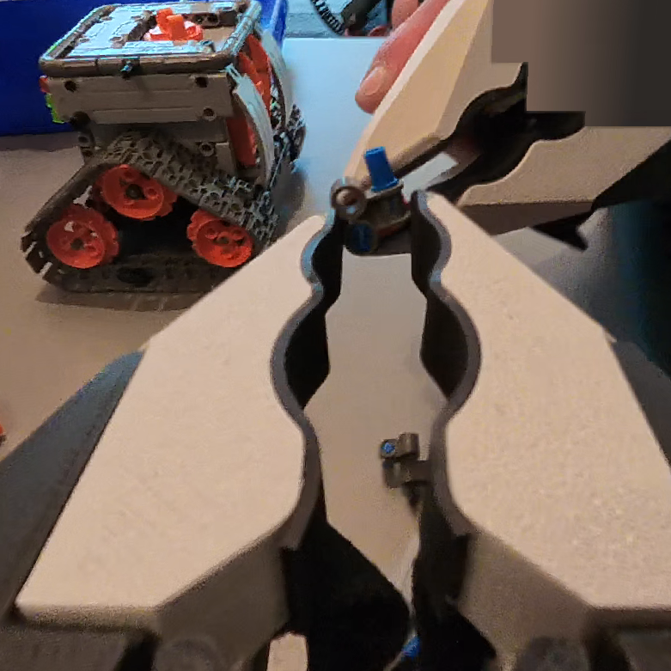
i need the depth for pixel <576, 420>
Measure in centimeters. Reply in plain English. From the viewpoint of this photo, pixel <576, 420> is 8.2 cm away.
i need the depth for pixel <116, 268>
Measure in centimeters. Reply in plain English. From the viewpoint of this photo, pixel <116, 268> is 38.4 cm away.
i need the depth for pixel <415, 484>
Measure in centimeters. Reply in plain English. From the viewpoint of this photo, pixel <415, 484> is 26.2 cm away.
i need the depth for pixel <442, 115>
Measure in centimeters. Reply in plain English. From the viewpoint of this photo, pixel <442, 115> is 14.7 cm away.
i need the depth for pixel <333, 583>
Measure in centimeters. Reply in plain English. From the viewpoint of this photo, pixel <333, 583> is 15.1 cm away.
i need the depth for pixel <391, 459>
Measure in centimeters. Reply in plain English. From the viewpoint of this photo, pixel <391, 459> is 26.3 cm away.
